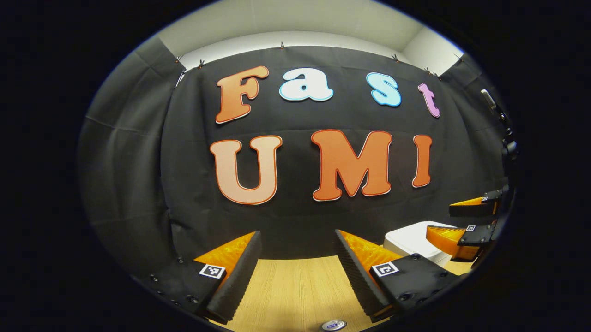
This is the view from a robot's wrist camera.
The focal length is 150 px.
Please report the distance between the lens and the point at <368, 73>. A rough figure will do.

21 inches

Please report the distance between the lens and the point at <285, 248>. A rough figure will do.

23 inches

Please report the distance between the lens and the point at <180, 191>. A rough figure will do.

20 inches

